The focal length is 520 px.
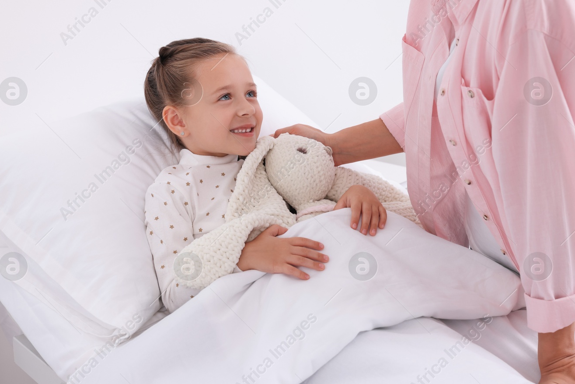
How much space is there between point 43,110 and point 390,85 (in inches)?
61.0

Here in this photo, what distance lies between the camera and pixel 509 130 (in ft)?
2.51

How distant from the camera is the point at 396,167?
2.08 m

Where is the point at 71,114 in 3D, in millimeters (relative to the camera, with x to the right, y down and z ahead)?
(-638, -227, 1508)

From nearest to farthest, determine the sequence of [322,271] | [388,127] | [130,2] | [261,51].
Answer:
[322,271], [388,127], [130,2], [261,51]

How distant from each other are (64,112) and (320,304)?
102cm

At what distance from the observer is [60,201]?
1.08 m

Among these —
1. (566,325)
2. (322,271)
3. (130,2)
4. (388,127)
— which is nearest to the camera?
(566,325)

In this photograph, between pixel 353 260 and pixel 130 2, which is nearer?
pixel 353 260

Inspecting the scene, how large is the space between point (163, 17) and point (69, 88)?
15.3 inches

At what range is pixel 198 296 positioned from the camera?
0.94m

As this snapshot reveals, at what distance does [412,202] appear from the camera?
3.87ft

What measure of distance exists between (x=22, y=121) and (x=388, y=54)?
1.59 m

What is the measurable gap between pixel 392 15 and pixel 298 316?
1825mm

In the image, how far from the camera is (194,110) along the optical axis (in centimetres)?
122

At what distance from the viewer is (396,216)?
1.11 metres

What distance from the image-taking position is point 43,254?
1.04m

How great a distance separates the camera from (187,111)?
1.23 metres

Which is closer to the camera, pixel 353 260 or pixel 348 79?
pixel 353 260

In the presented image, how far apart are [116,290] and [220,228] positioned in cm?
23

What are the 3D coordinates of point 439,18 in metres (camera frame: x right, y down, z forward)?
(0.30, -0.35, 1.03)

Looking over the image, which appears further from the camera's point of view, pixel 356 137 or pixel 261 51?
pixel 261 51

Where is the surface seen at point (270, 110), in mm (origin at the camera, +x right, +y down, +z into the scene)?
(-51, -245, 1563)
